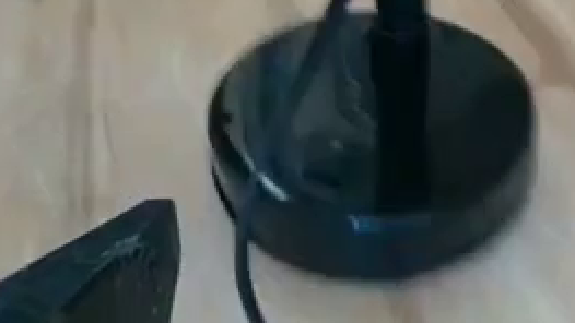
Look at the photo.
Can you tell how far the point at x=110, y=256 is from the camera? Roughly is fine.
About 0.09 metres.
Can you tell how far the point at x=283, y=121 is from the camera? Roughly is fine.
About 0.27 metres.
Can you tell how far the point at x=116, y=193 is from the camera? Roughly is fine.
About 0.29 metres.
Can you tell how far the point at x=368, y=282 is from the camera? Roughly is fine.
About 0.25 metres.
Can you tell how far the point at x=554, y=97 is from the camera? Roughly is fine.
About 0.31 metres.
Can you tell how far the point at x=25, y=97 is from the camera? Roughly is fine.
About 0.34 metres.
